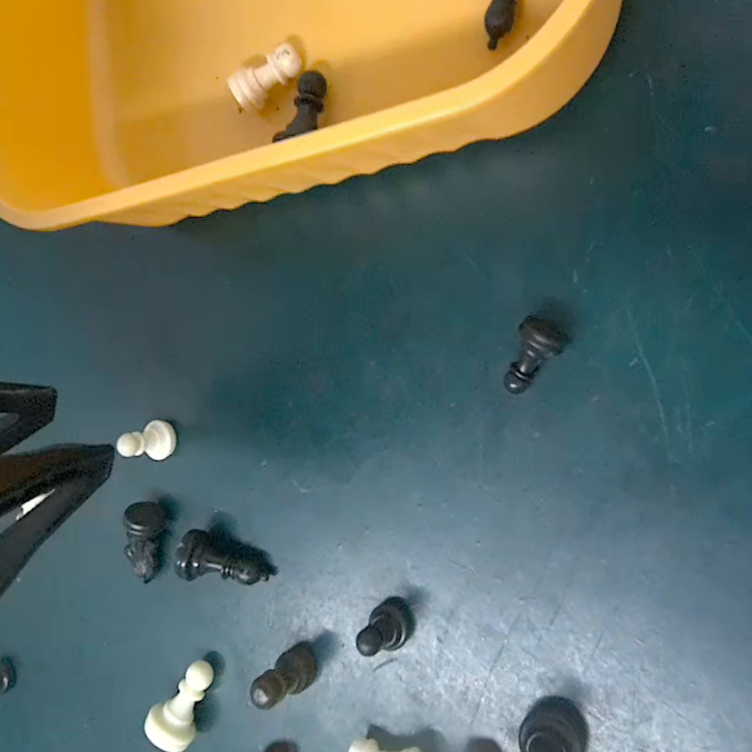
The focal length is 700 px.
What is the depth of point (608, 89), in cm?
22.6
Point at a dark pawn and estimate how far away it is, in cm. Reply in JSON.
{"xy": [557, 728], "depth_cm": 22.8}
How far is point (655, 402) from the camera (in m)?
0.220
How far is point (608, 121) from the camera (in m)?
0.226
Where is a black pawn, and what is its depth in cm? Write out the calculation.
Pixel: (294, 672)
Endpoints: (256, 707), (314, 652)
Size in pixels = √((314 - 256)² + (707 - 652)²) = 80 px
Real size ≈ 3.0 cm
Depth = focal length · real size / size in pixels = 700 · 3.0 / 80 = 26.2 cm
